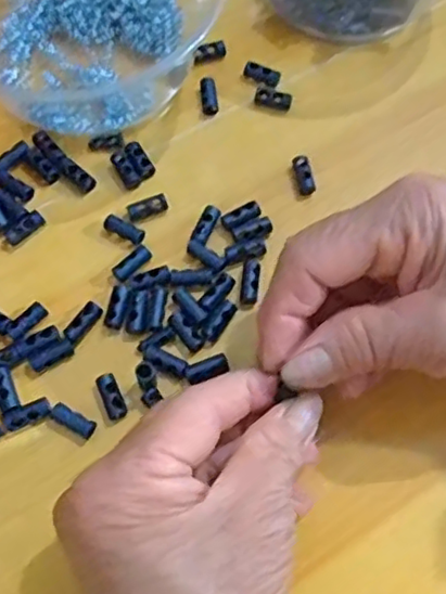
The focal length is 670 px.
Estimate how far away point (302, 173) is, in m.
0.31
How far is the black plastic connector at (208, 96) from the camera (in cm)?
33.2
